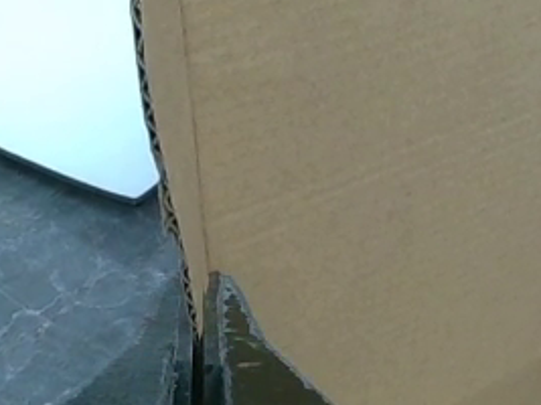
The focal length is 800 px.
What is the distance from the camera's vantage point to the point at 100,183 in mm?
359

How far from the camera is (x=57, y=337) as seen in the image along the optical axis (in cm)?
33.0

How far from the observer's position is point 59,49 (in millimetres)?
429

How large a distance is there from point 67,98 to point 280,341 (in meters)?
0.25

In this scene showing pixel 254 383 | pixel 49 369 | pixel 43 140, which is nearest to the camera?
pixel 254 383

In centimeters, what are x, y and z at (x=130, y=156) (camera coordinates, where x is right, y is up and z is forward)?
(-6.7, 2.2, 37.5)

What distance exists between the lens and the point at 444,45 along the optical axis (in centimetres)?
18.1

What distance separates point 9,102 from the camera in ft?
1.30

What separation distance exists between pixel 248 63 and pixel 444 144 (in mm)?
66

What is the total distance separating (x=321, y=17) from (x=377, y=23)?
1.6 cm

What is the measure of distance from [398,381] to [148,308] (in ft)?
0.46

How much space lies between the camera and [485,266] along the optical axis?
0.23 metres

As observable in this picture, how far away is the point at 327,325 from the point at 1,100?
0.853 ft

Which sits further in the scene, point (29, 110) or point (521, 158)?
point (29, 110)

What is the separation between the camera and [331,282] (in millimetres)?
198

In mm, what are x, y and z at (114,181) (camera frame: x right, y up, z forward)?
(-72, 10, 361)

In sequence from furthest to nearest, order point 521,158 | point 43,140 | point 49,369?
point 43,140, point 49,369, point 521,158

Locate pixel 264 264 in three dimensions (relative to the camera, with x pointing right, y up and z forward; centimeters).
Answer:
(-0.2, -1.4, 18.0)

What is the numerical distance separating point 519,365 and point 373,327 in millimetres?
89

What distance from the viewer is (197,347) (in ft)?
0.36

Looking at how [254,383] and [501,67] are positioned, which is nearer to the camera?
[254,383]

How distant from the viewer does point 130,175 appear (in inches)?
14.32

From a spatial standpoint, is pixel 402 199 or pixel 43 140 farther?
pixel 43 140
